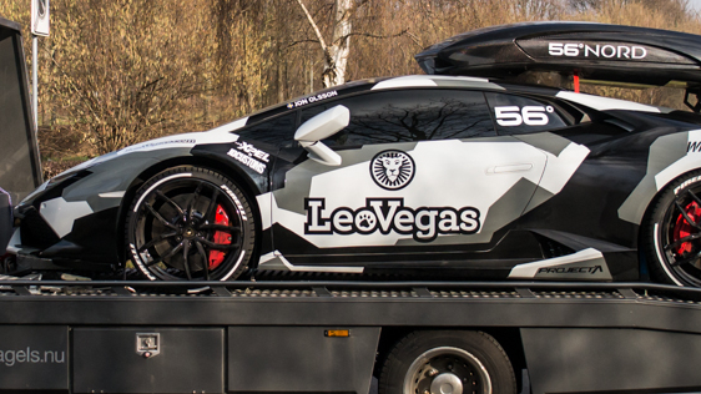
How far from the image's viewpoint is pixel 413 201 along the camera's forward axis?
584 cm

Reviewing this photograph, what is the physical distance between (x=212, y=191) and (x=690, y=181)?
2.66m

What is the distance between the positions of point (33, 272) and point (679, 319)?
140 inches

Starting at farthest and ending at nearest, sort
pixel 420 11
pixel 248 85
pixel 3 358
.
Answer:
pixel 248 85, pixel 420 11, pixel 3 358

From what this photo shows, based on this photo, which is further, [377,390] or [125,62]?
[125,62]

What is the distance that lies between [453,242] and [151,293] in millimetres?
1702

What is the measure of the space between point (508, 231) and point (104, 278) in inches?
90.0

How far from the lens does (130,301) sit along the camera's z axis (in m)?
5.22

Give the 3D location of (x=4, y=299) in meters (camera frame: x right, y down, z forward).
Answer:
(-1.76, 0.53, 5.16)

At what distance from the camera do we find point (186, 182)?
229 inches

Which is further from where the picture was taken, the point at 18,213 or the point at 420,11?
the point at 420,11

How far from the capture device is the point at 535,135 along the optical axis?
238 inches

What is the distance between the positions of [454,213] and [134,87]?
11685 millimetres

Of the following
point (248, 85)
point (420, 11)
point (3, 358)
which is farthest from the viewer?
point (248, 85)

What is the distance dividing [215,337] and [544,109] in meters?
2.37

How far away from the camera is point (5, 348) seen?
5187 mm

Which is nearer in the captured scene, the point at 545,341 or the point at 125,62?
the point at 545,341

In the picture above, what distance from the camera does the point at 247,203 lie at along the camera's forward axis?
229 inches

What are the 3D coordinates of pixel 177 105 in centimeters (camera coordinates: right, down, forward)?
(-294, -156, 1736)

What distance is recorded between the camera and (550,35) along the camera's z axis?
6385mm

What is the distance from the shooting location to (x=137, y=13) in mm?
16804

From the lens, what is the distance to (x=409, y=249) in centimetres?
587

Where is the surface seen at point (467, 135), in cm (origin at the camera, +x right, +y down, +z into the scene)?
(66, -36, 598)
